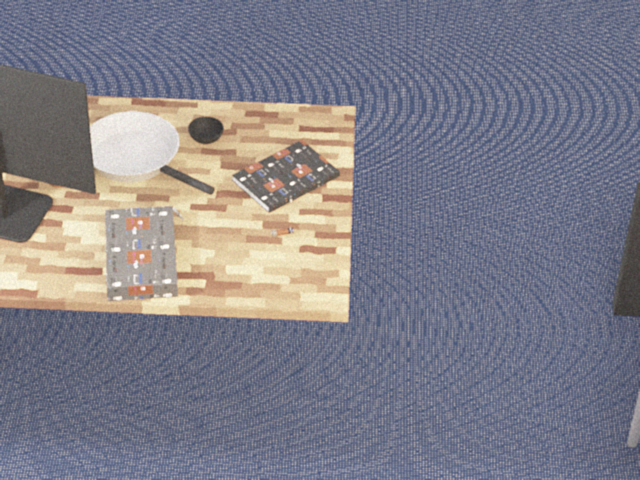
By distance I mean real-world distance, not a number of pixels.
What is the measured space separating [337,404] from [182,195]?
962 millimetres

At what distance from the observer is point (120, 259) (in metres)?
3.73

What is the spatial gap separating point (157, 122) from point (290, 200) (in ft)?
1.38

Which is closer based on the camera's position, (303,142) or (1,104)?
(1,104)

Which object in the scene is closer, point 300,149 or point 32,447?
point 300,149

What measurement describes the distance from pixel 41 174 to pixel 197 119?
1.660ft

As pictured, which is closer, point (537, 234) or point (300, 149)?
point (300, 149)

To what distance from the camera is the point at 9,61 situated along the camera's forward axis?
5.73 m

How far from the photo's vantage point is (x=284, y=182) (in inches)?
156.53

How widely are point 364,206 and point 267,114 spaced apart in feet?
3.61

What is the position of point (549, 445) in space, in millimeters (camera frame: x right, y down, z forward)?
(635, 569, 4542)

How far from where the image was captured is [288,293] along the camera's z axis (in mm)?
3729

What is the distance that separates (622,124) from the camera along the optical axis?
555.4 cm

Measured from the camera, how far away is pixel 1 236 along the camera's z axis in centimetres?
383.0

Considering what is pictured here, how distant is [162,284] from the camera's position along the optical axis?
3679 mm

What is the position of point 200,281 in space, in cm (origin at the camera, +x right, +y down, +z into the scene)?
(-27.3, 9.5, 375.1)

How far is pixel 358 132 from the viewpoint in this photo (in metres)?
5.49
